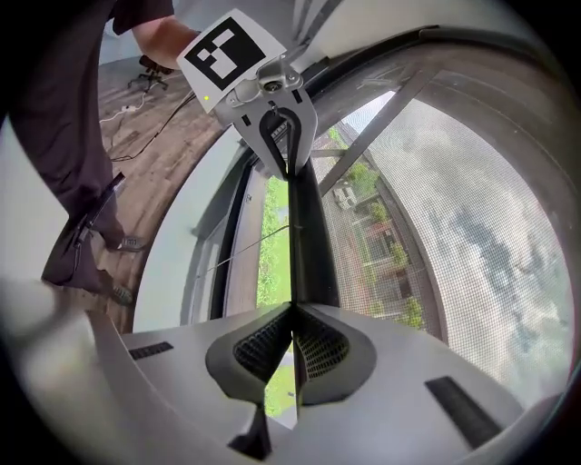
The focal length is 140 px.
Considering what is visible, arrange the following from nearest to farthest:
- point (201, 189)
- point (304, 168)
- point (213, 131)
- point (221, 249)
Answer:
1. point (304, 168)
2. point (221, 249)
3. point (201, 189)
4. point (213, 131)

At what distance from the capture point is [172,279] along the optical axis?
2.621 ft

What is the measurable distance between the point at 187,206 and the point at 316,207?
4.375 ft

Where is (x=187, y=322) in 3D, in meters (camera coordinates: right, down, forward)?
(-0.770, 0.648, 0.762)

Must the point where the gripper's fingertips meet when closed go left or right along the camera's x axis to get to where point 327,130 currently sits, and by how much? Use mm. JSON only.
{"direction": "right", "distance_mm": 128}

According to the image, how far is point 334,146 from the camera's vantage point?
1.458 ft

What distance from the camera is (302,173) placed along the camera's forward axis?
0.164 meters

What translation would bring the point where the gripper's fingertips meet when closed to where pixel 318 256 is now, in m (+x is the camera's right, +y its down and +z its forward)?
(0.030, -0.034, 0.012)

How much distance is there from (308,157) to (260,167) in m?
0.425

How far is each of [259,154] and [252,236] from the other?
0.287m

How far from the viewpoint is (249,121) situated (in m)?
0.126

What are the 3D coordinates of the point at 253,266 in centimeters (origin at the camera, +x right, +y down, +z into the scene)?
(-11.1, 9.2, 38.7)

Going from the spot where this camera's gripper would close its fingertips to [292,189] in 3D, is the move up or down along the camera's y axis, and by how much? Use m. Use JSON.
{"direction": "up", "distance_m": 0.107}

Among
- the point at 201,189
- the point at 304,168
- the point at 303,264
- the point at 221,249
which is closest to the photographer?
the point at 303,264

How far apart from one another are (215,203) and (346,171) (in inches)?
29.03

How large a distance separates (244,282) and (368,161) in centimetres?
54.1

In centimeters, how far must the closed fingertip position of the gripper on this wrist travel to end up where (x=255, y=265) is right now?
30.9

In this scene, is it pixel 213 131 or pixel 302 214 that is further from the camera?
pixel 213 131

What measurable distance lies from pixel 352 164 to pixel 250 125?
1.463ft

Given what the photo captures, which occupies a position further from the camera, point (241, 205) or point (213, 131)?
point (213, 131)

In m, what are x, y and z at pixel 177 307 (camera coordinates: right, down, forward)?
(-0.835, 0.529, 0.759)

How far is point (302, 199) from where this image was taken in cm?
14.9

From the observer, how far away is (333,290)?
0.348 feet

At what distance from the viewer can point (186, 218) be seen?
100.4cm

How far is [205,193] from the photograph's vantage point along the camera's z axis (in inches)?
47.31

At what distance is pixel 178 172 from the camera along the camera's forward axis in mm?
1129

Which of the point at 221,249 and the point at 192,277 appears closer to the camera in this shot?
the point at 221,249
